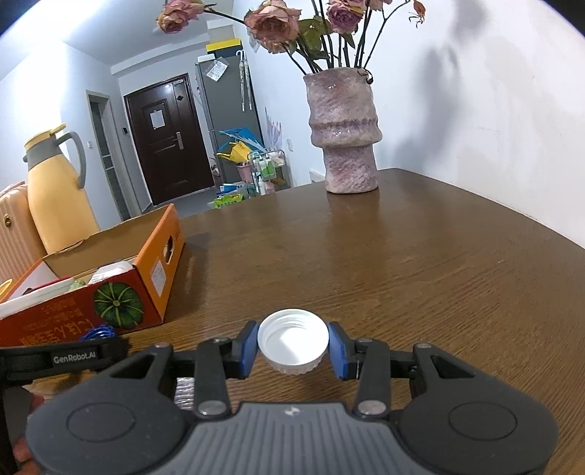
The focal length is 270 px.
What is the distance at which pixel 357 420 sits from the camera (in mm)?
52

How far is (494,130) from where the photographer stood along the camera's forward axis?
31.9 centimetres

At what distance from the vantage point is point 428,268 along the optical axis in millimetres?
257

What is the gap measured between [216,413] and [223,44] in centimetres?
335.8

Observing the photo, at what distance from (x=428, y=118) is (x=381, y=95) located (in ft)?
0.622

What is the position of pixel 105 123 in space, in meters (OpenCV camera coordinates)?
(-2.730, -2.050, 2.863)

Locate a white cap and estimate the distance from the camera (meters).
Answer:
(292, 345), 0.132 meters

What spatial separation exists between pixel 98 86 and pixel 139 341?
4.152 m

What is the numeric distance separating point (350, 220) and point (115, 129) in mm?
4213

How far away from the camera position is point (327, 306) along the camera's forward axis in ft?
0.784

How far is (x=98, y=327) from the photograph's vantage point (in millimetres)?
231

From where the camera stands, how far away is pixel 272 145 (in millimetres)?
2278

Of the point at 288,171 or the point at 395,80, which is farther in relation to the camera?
the point at 288,171

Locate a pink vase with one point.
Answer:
(343,132)

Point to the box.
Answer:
[109, 292]

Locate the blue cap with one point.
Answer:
(98, 332)

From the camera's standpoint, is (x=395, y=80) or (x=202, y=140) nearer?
(x=395, y=80)

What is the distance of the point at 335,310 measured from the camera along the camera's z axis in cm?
23.2

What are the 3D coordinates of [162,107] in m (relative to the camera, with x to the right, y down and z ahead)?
(-2.107, -2.526, 3.481)

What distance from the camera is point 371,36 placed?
48.1cm

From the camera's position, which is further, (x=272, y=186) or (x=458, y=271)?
(x=272, y=186)
